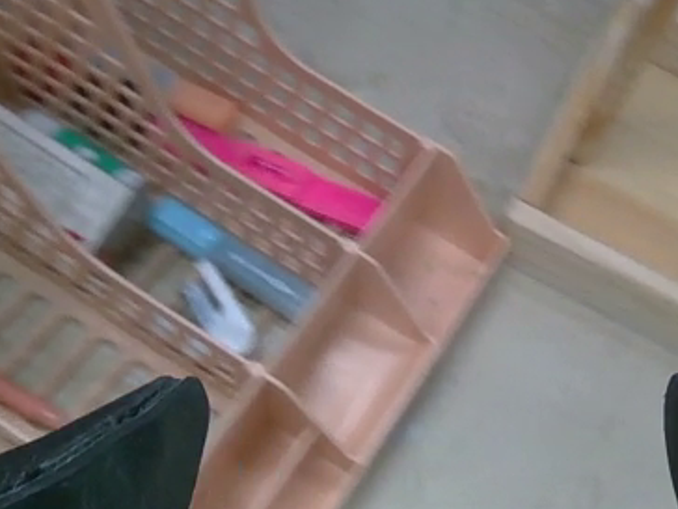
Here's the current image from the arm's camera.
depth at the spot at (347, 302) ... 450 mm.
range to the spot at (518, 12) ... 624 mm.
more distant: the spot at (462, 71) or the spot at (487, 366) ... The spot at (462, 71).
